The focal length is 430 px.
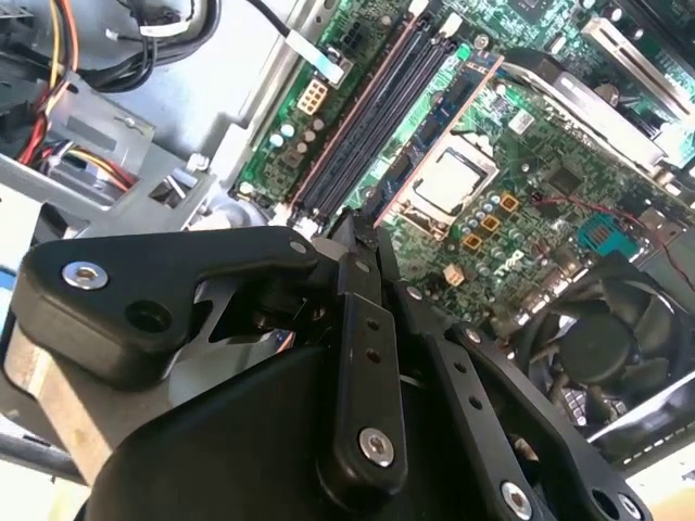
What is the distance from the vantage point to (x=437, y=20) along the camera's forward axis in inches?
9.15

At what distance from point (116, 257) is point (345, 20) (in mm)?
219

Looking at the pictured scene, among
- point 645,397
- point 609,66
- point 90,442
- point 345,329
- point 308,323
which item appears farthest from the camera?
point 609,66

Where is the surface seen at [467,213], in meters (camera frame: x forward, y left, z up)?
(0.305, -0.086, 0.033)

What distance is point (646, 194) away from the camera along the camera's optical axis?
0.932 feet

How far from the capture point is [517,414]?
0.096 metres

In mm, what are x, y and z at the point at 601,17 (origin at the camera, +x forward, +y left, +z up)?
(238, -142, 135)

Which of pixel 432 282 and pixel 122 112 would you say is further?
pixel 432 282

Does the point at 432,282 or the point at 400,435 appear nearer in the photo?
the point at 400,435

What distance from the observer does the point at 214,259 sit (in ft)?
0.292

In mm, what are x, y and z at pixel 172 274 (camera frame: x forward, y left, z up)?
(79, 32, -3)

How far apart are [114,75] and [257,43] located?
0.086 metres

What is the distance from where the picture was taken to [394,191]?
16.6 centimetres

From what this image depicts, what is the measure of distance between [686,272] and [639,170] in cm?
7.6

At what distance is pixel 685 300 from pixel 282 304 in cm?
23.9

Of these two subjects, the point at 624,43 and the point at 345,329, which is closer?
the point at 345,329

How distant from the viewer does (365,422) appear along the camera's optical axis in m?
0.066

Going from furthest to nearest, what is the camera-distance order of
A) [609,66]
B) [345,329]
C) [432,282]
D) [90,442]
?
1. [432,282]
2. [609,66]
3. [345,329]
4. [90,442]

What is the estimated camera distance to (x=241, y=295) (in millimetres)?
103

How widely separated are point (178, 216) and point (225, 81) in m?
0.097

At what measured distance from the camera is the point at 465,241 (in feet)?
1.016

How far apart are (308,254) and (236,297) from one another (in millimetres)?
22

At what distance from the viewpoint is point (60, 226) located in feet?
0.658
